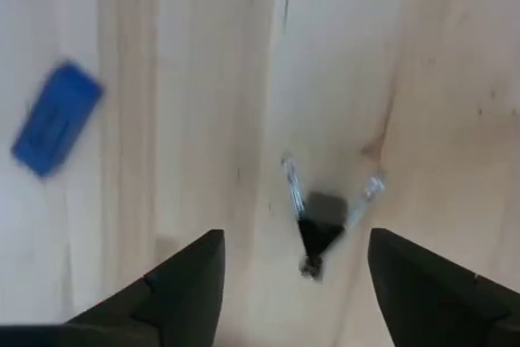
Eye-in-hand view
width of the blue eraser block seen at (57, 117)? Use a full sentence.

A gripper closing on the blue eraser block seen at (57, 117) needs an opening of about 2.2 centimeters.

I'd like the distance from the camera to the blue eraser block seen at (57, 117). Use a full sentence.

From the lens, the blue eraser block seen at (57, 117) is about 15.2 centimeters away.

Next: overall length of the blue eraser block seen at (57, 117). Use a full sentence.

Lengthwise, the blue eraser block seen at (57, 117) comes in at around 5.0 centimeters.

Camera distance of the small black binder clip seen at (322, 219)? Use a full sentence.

The small black binder clip seen at (322, 219) appears at a camera distance of 14.6 centimeters.

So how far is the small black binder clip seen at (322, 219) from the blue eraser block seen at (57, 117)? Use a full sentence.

The vector from the small black binder clip seen at (322, 219) to the blue eraser block seen at (57, 117) has a length of 11.5 centimeters.

